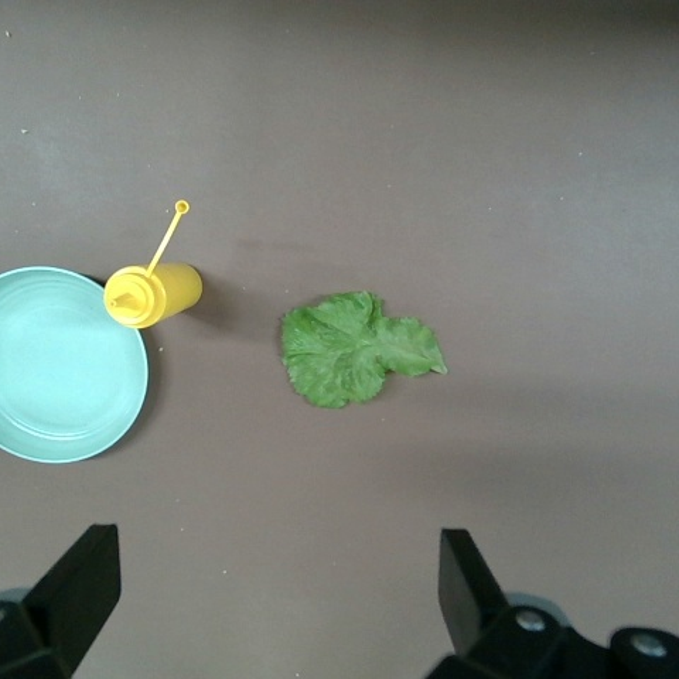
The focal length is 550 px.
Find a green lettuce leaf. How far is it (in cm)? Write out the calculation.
Position in the image: (340, 343)
Opposite edges: (288, 370), (421, 322)
Span in pixels = √((421 - 288)² + (370 - 322)²) = 141 px
Real span ≈ 14.3 cm
Distance = focal length × real span / span in pixels = 550 × 14.3 / 141 = 55.8 cm
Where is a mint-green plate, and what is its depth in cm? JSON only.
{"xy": [48, 375], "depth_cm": 55.9}
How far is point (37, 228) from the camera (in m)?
0.542
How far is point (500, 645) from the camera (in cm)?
9.8
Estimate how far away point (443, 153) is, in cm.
53.2
